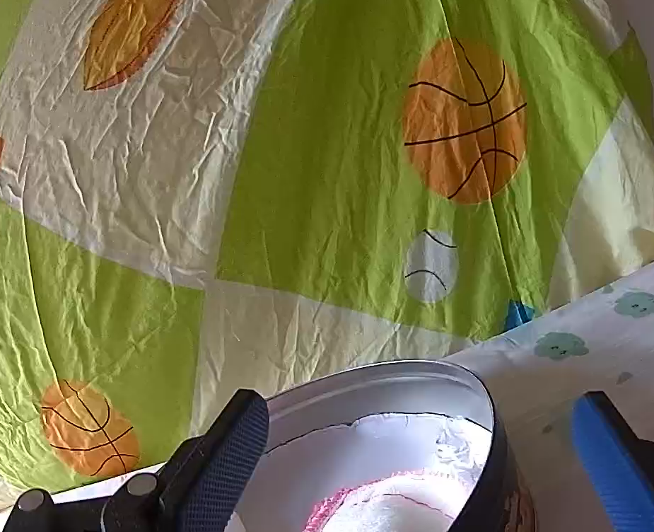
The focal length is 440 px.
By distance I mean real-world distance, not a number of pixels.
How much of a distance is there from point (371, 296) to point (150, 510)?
37.6cm

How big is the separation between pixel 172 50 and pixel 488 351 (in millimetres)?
437

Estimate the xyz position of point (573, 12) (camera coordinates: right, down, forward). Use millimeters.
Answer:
(237, -268, 338)

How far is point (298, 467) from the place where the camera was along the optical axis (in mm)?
332

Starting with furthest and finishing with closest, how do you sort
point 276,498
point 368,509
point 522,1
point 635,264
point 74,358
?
point 74,358, point 635,264, point 522,1, point 276,498, point 368,509

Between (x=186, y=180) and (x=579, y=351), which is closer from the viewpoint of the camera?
(x=579, y=351)

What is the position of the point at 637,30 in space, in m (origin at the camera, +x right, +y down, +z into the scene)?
(0.350, -0.290, 0.362)

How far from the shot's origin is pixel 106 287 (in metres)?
0.42

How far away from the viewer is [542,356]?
33.8cm

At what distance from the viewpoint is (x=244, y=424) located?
0.10 m

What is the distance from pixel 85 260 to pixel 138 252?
6.9 centimetres

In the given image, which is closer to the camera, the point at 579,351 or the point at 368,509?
the point at 368,509

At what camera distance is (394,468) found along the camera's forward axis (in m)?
0.28

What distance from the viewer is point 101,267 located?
1.361ft

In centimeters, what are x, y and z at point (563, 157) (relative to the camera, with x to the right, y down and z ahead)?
(23.7, -11.5, 38.7)

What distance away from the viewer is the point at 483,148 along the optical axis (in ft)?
1.29

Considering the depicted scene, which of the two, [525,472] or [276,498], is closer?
[525,472]

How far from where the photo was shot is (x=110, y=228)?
0.41 m

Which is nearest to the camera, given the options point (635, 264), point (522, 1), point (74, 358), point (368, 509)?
point (368, 509)

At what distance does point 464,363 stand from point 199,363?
10.84 inches

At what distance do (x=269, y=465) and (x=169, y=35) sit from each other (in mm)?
418

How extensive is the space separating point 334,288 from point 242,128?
0.18m

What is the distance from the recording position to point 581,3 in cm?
33.9
